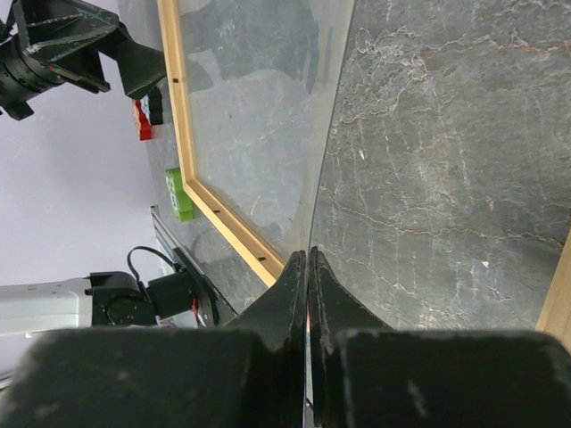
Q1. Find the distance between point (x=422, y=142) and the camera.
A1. 156 mm

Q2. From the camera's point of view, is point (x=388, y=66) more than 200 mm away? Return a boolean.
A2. False

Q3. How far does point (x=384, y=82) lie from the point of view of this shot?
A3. 168 mm

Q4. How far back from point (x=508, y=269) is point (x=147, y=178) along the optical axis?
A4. 718 mm

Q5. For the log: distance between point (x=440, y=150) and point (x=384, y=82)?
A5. 42 mm

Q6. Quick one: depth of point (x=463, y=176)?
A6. 142 mm

